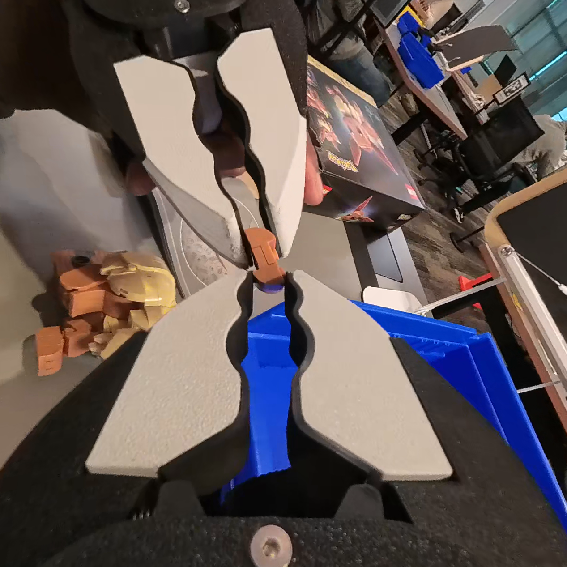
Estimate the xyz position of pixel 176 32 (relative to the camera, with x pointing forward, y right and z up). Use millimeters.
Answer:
(150, -44, 102)

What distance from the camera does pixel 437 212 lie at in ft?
12.599

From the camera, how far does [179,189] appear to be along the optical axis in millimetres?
136

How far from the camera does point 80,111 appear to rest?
23.9cm

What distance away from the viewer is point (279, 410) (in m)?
0.294

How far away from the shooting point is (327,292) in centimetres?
11.3

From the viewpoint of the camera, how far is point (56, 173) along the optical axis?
290mm

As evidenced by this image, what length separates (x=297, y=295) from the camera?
0.373 ft

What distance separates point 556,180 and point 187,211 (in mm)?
528

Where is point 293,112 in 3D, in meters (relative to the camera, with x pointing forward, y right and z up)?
(0.147, 0.004, 0.067)

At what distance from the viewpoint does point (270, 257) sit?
0.437 feet

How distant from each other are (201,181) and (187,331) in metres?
0.067

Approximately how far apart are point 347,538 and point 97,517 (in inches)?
1.50

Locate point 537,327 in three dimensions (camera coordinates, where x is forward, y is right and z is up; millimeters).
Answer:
(456, 313, -57)

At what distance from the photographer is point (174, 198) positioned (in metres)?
0.138

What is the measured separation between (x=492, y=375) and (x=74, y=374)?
38.7 cm

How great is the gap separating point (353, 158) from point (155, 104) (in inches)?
16.48
